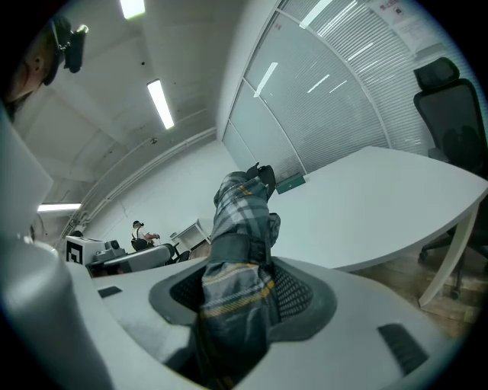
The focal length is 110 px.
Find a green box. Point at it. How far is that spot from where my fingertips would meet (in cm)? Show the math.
Where the fingertips would meet: at (236, 250), depth ≈ 10.7 cm
Green box: at (295, 180), depth ≈ 84.2 cm
Forward = object depth − fingertip depth = 84.2 − 10.7 = 73.5 cm
Right of the fingertips ≈ 40.6 cm
Down from the fingertips ≈ -17.6 cm
Straight-line distance = √(forward² + right² + down²) = √(73.5² + 40.6² + (-17.6)²) = 85.8 cm
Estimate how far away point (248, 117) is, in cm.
178.4
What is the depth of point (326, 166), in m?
0.842
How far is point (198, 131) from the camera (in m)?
3.061
